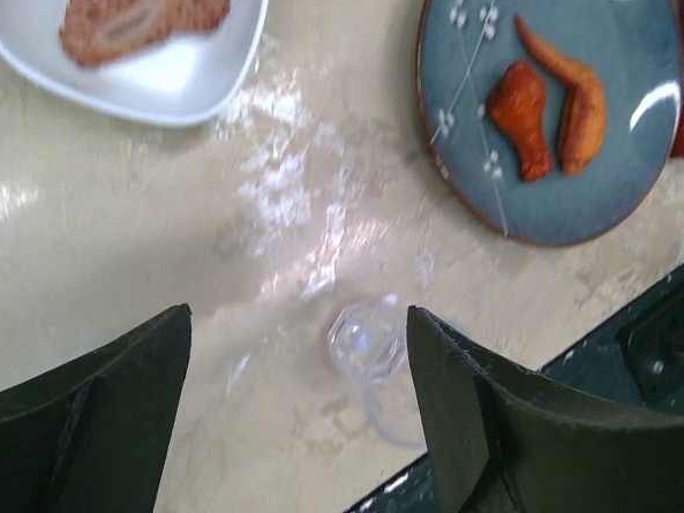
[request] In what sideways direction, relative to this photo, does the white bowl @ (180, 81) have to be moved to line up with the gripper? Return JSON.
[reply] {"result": "right"}
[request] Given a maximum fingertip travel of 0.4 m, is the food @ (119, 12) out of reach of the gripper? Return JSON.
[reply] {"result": false}
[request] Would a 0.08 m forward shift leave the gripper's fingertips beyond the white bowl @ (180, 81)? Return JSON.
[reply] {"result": false}
